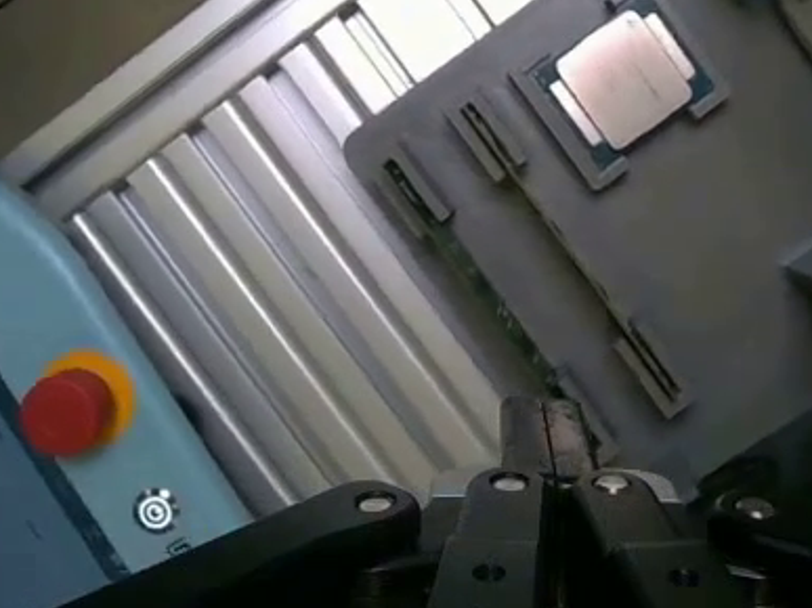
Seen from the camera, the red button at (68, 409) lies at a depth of 29.0 cm.
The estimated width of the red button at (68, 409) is 3.1 cm.
